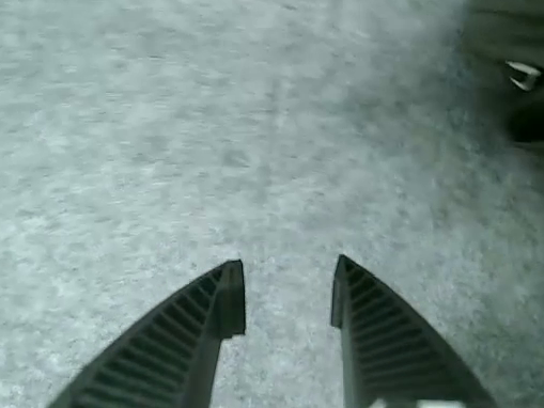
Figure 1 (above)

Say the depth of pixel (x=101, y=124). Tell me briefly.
Judging by eye, pixel (x=101, y=124) is 18.5 centimeters from the camera.
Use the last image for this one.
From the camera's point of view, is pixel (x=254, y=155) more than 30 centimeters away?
No
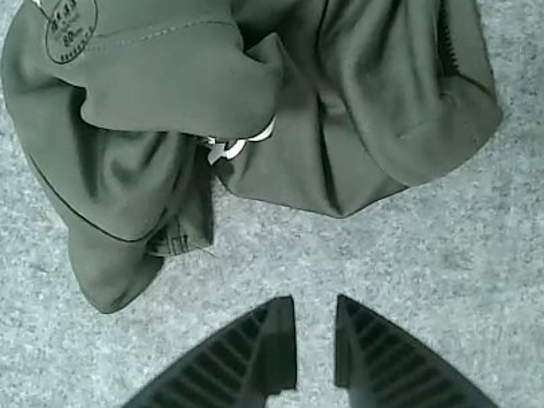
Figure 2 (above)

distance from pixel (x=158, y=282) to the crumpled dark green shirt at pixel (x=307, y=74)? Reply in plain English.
Straight-line distance, pixel (x=158, y=282) to the crumpled dark green shirt at pixel (x=307, y=74): 10.0 centimeters.
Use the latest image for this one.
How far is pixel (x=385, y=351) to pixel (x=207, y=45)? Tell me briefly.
Straight-line distance, pixel (x=385, y=351) to pixel (x=207, y=45): 10.1 centimeters.
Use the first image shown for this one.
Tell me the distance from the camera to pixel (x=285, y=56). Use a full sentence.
The distance between the camera and pixel (x=285, y=56) comes out to 17.5 centimeters.
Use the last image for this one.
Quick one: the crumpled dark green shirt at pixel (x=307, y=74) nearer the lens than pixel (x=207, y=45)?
No
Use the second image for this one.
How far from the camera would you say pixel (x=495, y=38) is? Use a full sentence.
The distance between the camera and pixel (x=495, y=38) comes out to 20.1 centimeters.
